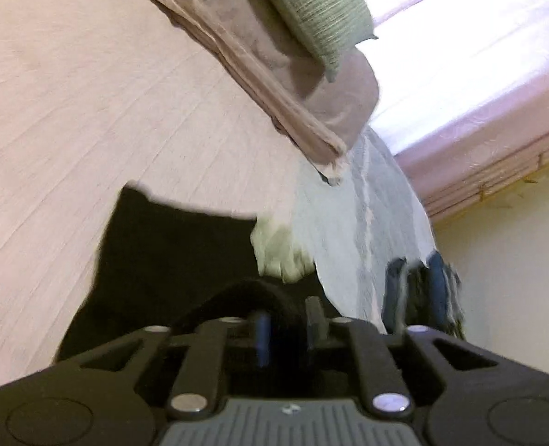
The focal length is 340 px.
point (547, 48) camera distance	1231 millimetres.
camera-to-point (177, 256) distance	360 millimetres.
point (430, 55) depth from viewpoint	1560 millimetres.
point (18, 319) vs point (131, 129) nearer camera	Point (18, 319).
